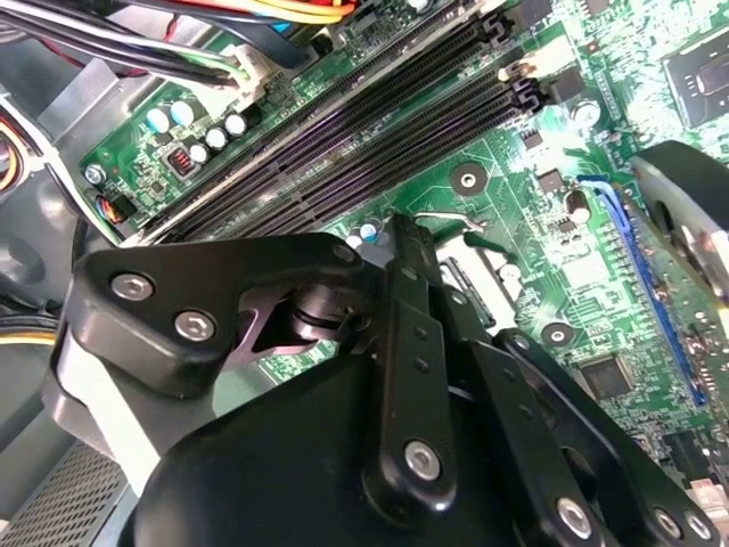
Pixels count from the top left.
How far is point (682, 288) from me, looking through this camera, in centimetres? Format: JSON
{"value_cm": 10.3}
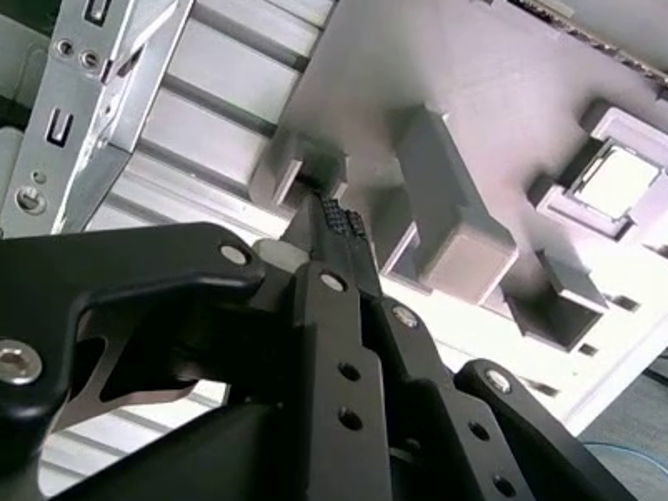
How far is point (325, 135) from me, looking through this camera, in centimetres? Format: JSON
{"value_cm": 36.0}
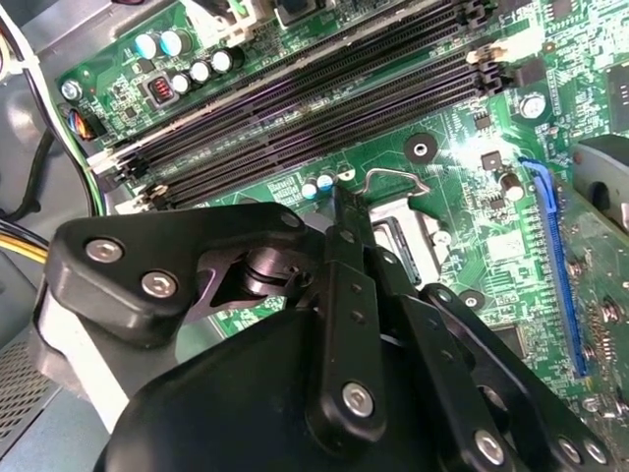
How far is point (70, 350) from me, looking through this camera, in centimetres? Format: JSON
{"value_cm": 7.3}
